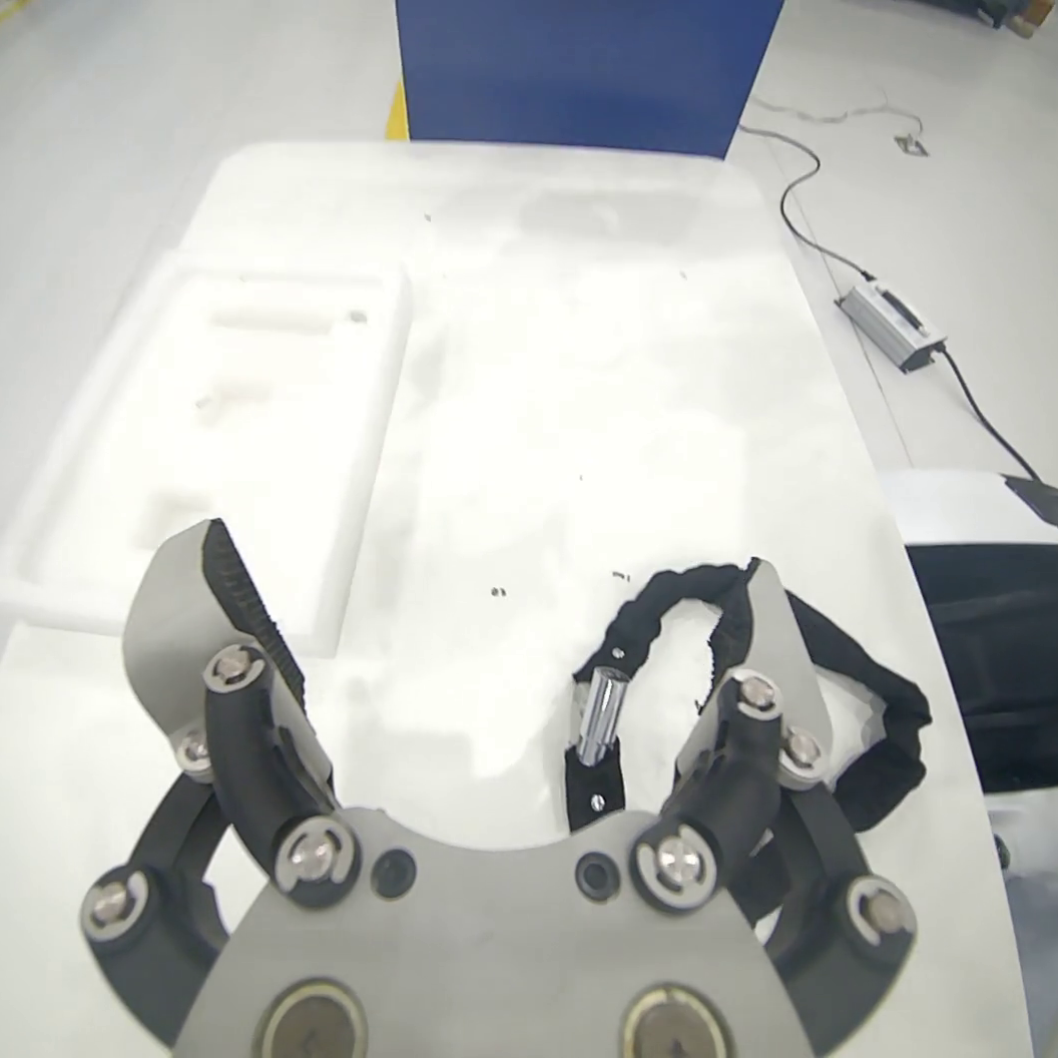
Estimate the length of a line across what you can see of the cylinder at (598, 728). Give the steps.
Physical size ≈ 5.1 cm
Endpoints: (589, 767), (612, 668)
Apparent size = √((612 − 589)² + (767 − 668)²) = 102 px
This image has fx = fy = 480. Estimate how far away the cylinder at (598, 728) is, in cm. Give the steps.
Distance from the camera = focal length × physical size / apparent size = 480 × 5.1 / 102 = 24.0 cm
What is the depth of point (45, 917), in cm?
21.9
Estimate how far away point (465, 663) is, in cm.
28.9
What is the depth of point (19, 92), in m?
1.753
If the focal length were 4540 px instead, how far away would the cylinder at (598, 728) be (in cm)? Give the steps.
Distance from the camera = focal length × physical size / apparent size = 4540 × 5.1 / 102 = 227.0 cm
